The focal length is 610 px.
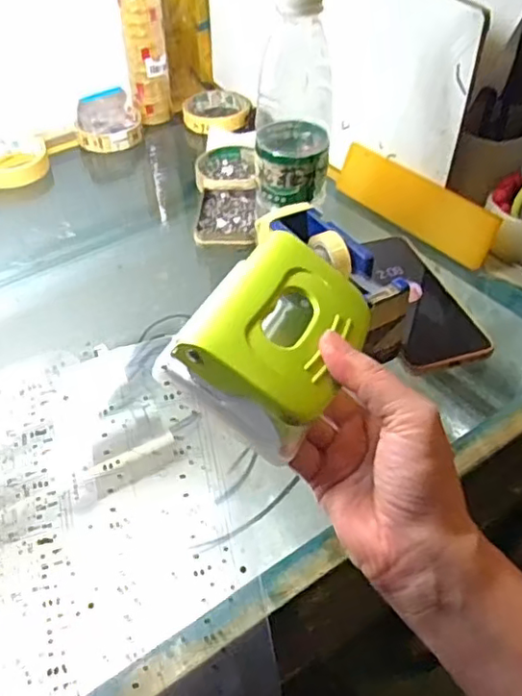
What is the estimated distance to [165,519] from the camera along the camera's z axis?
262 millimetres

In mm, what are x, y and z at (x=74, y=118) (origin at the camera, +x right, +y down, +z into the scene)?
(-233, -284, 772)

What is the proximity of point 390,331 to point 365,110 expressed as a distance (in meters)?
0.30

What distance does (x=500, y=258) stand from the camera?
0.60m

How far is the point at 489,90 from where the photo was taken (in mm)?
614

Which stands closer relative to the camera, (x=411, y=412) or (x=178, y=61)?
(x=411, y=412)

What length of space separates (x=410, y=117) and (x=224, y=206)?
199 mm

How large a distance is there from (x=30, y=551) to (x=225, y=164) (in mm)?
542

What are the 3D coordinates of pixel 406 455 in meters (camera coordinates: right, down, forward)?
(0.064, 0.048, 0.271)

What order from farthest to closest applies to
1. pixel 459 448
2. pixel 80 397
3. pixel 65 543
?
pixel 459 448
pixel 80 397
pixel 65 543

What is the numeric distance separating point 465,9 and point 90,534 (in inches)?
19.04

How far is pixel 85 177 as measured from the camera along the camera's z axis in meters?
0.85

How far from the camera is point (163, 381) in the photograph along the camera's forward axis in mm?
288

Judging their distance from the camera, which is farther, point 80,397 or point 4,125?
point 4,125

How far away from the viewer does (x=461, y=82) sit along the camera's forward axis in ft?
1.76

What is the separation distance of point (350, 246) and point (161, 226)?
20.99 inches

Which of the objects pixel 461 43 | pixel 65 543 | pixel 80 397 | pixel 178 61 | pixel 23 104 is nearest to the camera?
pixel 65 543

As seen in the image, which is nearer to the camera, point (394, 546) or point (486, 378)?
point (394, 546)

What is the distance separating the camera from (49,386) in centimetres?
30.1

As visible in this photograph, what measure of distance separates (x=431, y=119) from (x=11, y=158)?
495 mm

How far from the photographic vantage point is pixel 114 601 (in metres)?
0.25

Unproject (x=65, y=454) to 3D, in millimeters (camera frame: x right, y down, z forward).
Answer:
(-92, 50, 279)

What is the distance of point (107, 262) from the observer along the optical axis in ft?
2.95
